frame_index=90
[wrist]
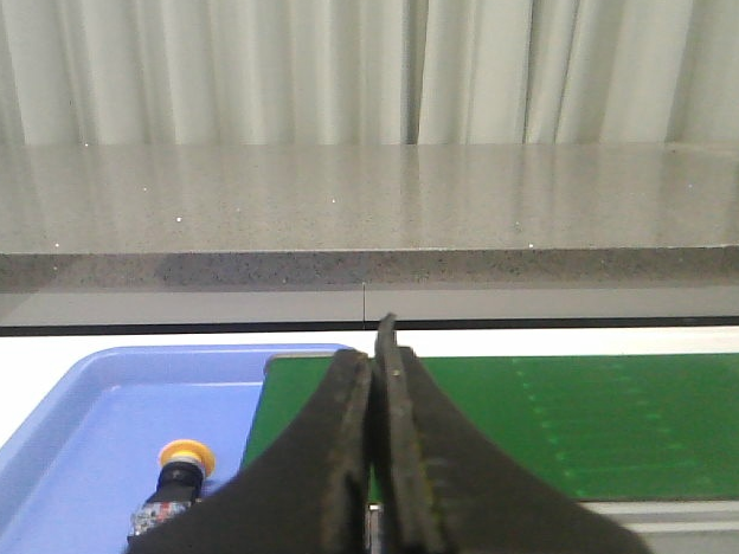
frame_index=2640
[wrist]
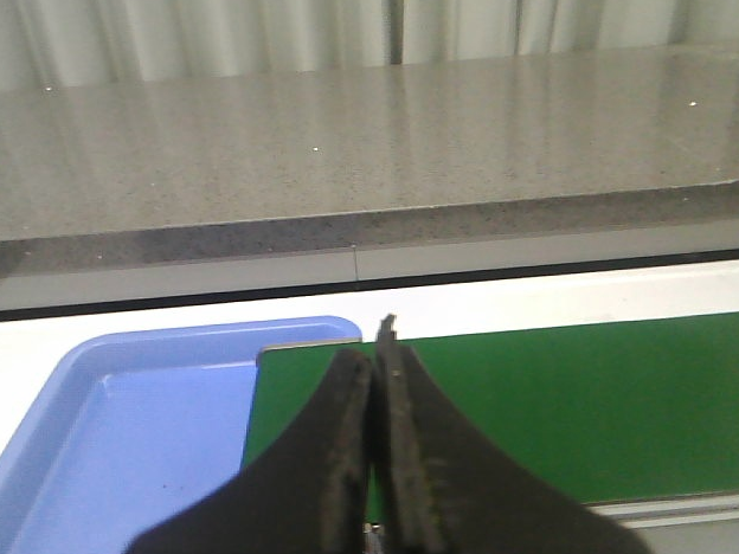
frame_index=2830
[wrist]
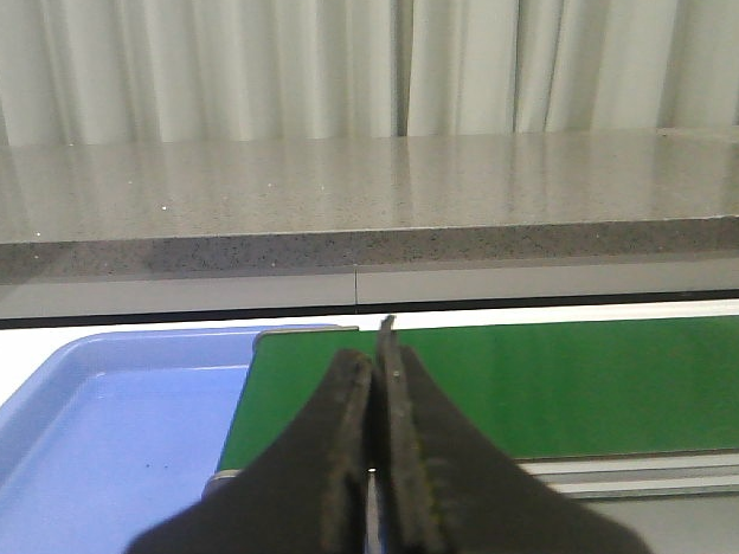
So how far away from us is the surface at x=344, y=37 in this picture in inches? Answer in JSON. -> {"result_in": 45.0}
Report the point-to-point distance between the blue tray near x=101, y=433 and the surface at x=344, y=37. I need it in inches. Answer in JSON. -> {"result_in": 36.5}
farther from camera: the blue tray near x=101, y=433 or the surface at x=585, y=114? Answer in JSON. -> {"result": "surface at x=585, y=114"}
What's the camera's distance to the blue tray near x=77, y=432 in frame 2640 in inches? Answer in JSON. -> {"result_in": 18.8}
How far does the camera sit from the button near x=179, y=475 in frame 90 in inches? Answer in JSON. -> {"result_in": 15.7}
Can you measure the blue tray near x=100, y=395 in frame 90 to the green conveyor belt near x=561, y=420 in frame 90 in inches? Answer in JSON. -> {"result_in": 15.5}
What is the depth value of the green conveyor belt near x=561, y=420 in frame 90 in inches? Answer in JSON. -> {"result_in": 15.2}
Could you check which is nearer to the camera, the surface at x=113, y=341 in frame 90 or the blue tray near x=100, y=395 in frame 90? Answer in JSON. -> {"result": "blue tray near x=100, y=395 in frame 90"}
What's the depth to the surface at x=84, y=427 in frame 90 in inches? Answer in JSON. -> {"result_in": 19.3}
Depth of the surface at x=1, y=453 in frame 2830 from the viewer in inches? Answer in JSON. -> {"result_in": 15.9}
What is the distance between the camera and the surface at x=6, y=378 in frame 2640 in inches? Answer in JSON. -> {"result_in": 21.3}
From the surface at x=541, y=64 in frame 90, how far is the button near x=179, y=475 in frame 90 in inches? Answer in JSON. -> {"result_in": 41.3}
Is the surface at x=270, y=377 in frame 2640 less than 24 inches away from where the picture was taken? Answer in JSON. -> {"result": true}
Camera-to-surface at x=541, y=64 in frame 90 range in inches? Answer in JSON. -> {"result_in": 45.3}
